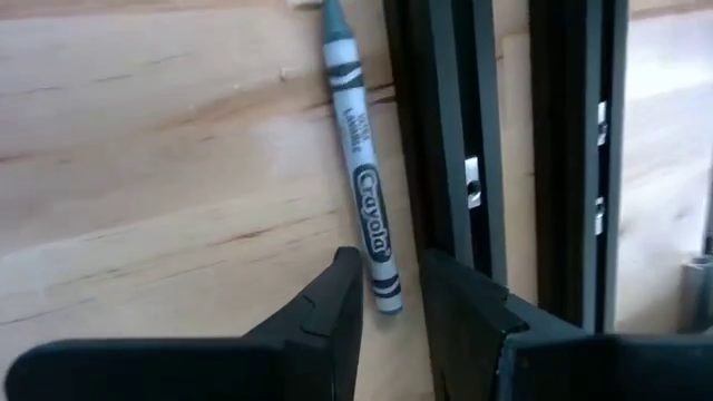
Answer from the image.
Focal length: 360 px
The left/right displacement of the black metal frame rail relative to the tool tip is one centimetre to the right.
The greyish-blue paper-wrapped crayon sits three centimetres from the gripper's fingertips.
